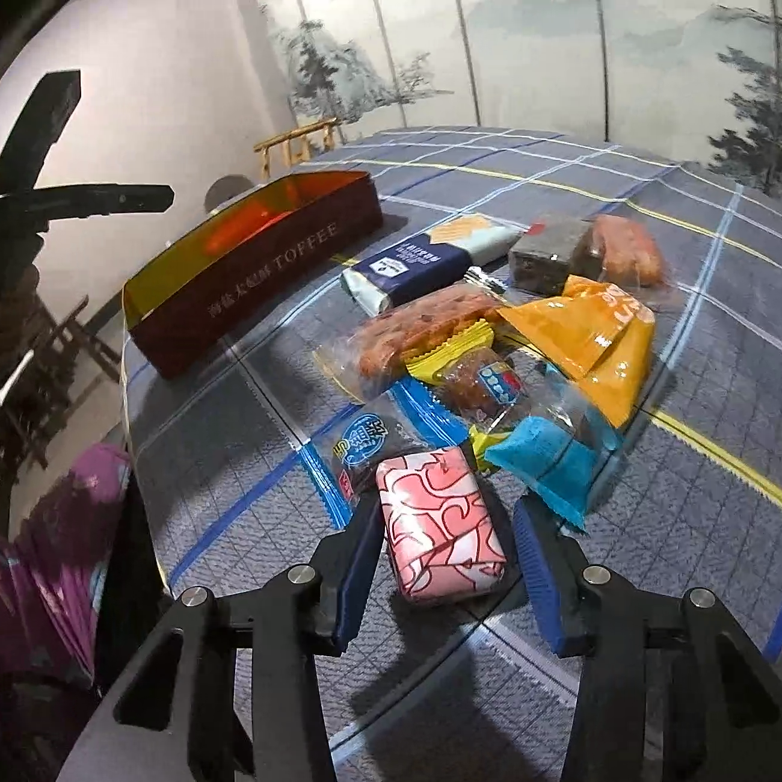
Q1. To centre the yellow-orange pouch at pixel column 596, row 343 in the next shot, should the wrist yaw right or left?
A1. right

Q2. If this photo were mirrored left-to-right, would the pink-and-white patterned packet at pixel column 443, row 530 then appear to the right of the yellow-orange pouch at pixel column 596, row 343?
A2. yes

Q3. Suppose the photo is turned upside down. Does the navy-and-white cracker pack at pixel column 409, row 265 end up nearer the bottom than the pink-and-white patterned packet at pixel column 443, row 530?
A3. yes

